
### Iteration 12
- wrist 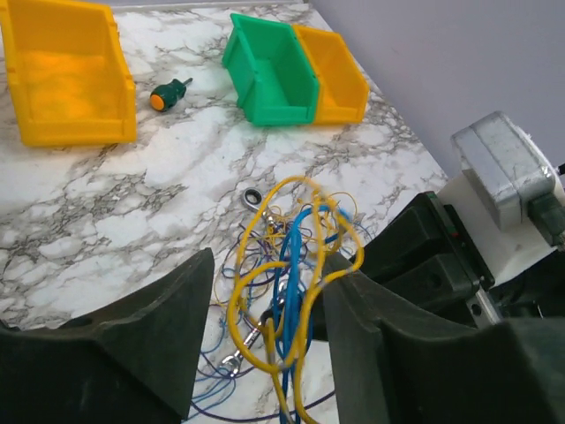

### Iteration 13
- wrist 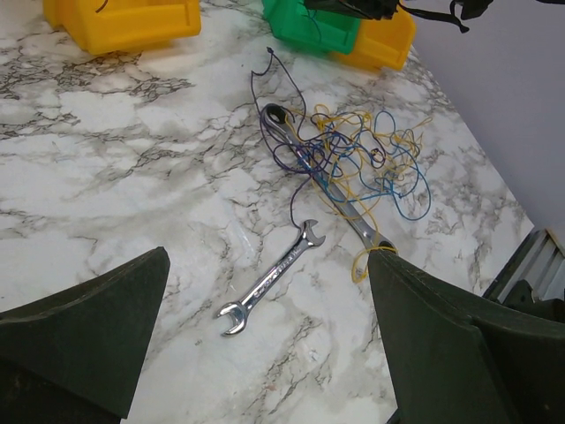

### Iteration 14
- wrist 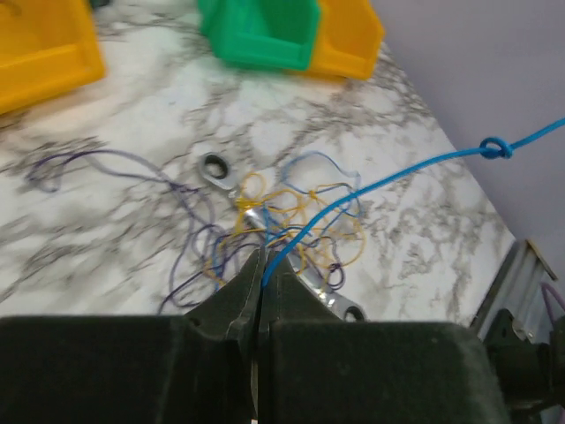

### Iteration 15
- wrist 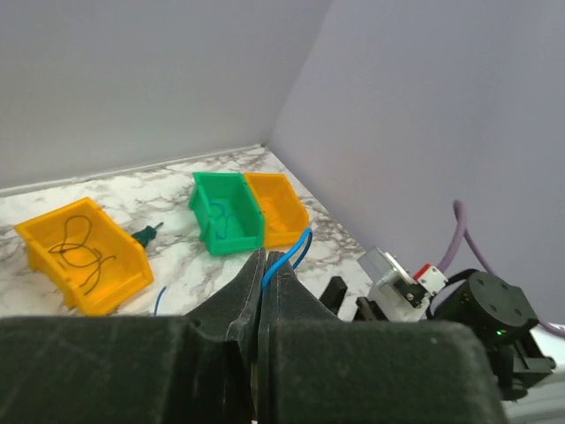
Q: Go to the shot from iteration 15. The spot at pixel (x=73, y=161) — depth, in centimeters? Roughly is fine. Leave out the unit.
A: 69
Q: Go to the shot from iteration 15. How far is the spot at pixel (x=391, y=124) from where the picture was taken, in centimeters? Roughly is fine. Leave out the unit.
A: 82
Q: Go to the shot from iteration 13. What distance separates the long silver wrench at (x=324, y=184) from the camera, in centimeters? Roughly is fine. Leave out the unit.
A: 39
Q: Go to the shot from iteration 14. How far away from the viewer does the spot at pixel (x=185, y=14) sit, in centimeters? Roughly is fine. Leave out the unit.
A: 39
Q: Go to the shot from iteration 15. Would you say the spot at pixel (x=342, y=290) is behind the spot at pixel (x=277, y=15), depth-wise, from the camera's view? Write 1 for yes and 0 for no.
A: 0
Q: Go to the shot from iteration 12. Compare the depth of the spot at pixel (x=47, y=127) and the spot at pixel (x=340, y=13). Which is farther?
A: spot at pixel (x=340, y=13)
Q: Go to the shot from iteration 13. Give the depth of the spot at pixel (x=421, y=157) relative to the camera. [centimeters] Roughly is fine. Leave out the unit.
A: 54
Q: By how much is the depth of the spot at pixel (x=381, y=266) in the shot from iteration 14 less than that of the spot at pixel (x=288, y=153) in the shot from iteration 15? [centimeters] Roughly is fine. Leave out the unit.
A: 65
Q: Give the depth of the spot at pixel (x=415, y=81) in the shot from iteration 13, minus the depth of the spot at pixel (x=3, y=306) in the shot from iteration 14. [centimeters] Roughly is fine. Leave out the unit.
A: 44
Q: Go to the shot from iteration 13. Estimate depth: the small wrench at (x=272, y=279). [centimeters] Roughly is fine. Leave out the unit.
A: 31
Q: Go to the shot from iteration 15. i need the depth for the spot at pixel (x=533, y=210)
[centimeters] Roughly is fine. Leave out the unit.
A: 67
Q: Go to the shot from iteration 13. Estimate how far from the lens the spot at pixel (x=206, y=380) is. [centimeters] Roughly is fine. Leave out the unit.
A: 25
